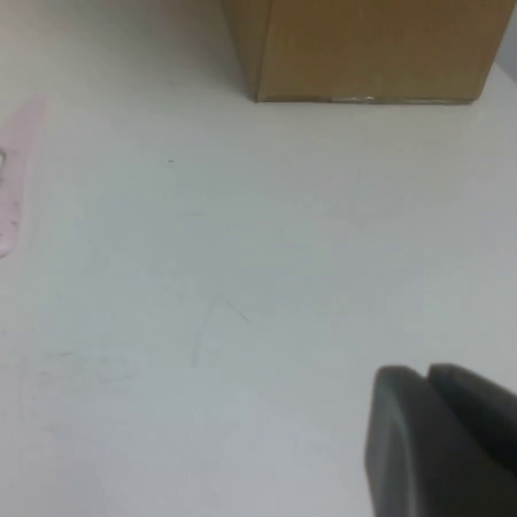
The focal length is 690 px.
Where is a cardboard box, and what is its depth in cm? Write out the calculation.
Pixel: (307, 51)
Edges: (238, 51), (496, 51)
Size in the image = 496 - 238 = 258 px
Physical size ≈ 16.5 cm
Distance from the camera = focal length × physical size / size in the image = 690 × 16.5 / 258 = 44.1 cm
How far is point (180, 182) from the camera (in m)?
0.389
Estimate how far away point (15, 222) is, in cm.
35.7
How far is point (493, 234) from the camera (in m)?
0.357
